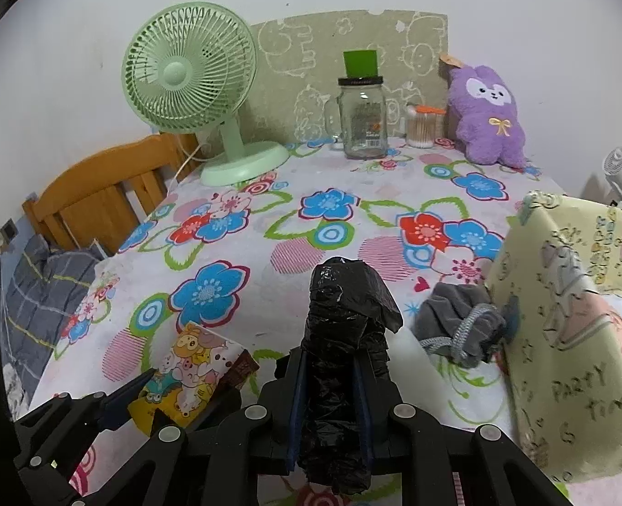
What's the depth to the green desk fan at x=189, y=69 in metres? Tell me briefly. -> The camera is 0.296 metres from the green desk fan at x=189, y=69.
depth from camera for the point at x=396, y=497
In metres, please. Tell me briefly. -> 0.102 metres or so.
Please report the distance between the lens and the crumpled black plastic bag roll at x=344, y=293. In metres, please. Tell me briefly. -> About 0.109 metres from the camera.
